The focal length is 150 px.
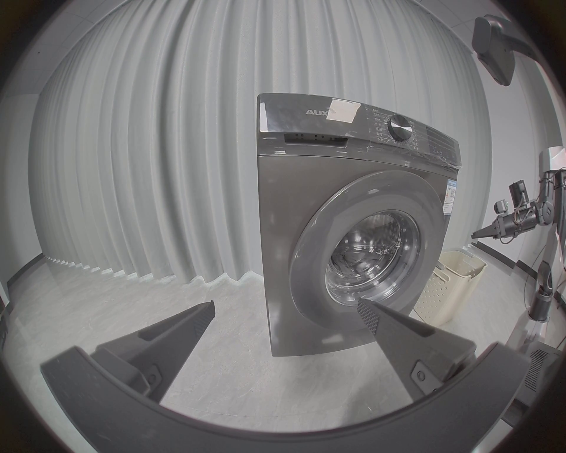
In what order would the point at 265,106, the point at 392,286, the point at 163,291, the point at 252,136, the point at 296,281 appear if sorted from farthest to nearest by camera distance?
1. the point at 163,291
2. the point at 252,136
3. the point at 392,286
4. the point at 296,281
5. the point at 265,106

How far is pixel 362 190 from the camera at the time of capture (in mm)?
294

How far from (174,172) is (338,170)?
86.6 cm

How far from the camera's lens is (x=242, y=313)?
2.393 ft

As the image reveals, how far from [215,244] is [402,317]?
100.7 cm

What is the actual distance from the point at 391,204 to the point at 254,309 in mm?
788

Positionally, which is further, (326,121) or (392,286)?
(392,286)

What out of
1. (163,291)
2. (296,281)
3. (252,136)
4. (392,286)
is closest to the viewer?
(296,281)

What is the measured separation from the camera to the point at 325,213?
29.8 cm

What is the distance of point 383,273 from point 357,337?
28.5 centimetres

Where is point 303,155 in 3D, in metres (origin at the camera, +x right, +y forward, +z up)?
(0.038, 0.264, 0.130)

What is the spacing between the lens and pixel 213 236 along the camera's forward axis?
0.906 m

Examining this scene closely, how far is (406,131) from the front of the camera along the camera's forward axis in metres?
0.233

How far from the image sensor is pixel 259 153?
26.0 centimetres

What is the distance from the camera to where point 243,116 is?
0.666 metres

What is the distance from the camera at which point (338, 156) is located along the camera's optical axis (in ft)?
0.867

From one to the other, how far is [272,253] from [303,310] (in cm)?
17.0

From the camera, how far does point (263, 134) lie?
0.796ft

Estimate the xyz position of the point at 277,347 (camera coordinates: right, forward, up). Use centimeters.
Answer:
(-1.8, 47.1, -44.5)

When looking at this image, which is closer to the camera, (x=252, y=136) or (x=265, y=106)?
(x=265, y=106)

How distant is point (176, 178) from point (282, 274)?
806 millimetres

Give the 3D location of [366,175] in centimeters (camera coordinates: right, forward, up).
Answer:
(17.3, 28.1, 10.4)

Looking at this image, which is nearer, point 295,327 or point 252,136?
point 295,327
